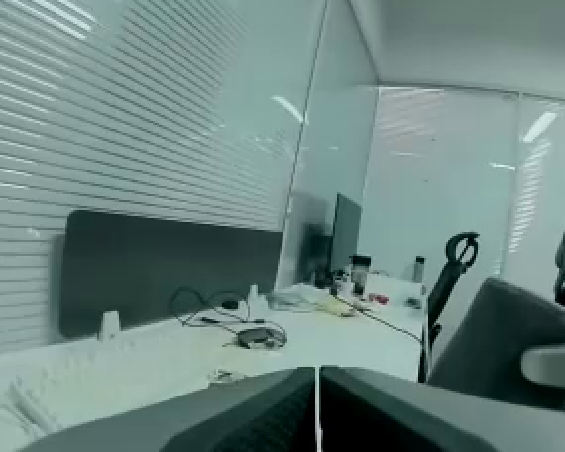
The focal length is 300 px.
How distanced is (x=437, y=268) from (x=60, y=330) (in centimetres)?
228.7

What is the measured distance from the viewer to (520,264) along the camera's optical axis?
1844 millimetres

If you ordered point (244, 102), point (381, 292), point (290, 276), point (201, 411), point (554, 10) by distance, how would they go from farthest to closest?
point (554, 10) → point (381, 292) → point (290, 276) → point (244, 102) → point (201, 411)

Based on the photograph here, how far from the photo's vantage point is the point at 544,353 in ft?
0.480

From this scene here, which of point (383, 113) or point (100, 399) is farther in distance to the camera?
point (383, 113)

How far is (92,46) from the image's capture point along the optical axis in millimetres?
467

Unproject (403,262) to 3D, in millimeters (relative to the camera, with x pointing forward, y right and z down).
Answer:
(2217, 947, 291)

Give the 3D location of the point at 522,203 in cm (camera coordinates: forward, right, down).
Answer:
(186.6, 182.6, -17.9)

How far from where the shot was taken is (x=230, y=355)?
60.4 centimetres

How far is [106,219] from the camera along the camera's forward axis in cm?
53.4

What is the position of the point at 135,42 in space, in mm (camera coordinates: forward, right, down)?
(545, -313, -380)

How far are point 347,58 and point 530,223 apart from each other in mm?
1806

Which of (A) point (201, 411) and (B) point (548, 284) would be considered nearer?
(A) point (201, 411)

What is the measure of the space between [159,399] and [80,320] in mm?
239

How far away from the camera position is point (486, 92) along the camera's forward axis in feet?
6.607

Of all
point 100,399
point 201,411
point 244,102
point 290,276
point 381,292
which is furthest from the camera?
point 381,292

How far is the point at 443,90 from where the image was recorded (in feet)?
7.108

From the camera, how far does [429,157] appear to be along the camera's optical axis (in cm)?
219.6

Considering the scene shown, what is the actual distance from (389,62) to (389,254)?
1681 mm

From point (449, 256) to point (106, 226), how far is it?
4.156 feet

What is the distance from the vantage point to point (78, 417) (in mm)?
312

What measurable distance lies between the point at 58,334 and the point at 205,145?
1.842 ft

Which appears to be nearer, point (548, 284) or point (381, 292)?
point (381, 292)
